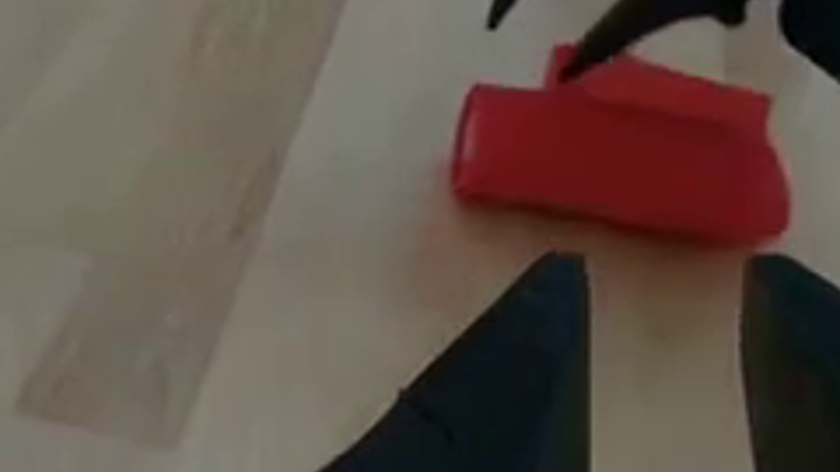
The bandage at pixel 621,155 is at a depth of 41.3 cm.
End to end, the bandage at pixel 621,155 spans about 12.7 cm.
